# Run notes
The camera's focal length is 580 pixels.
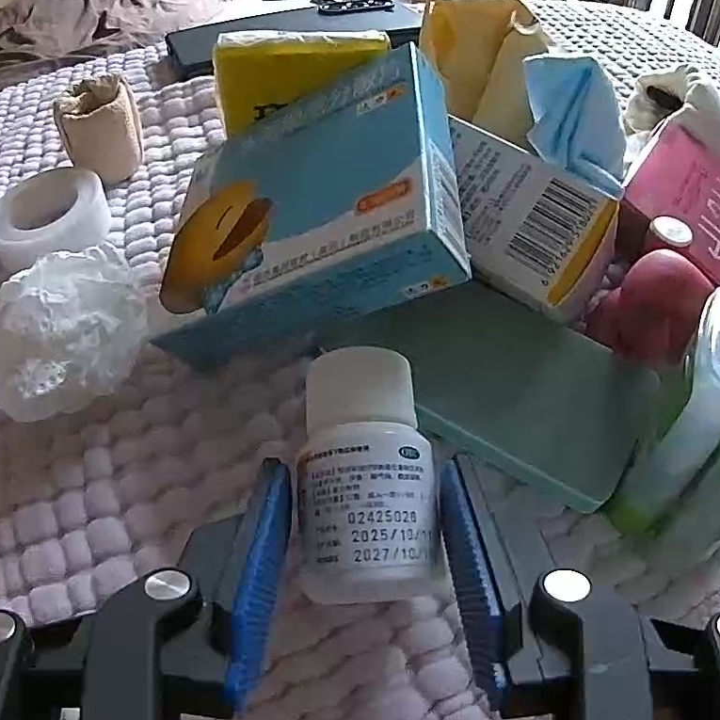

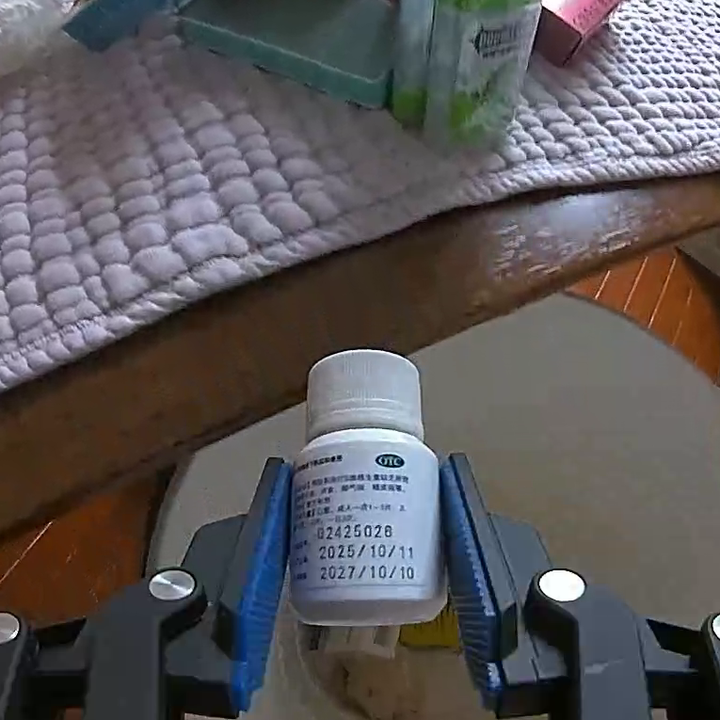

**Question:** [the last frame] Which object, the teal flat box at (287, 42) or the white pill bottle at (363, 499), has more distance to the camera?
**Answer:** The teal flat box.

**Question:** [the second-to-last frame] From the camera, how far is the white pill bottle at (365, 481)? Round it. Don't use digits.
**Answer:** Four inches.

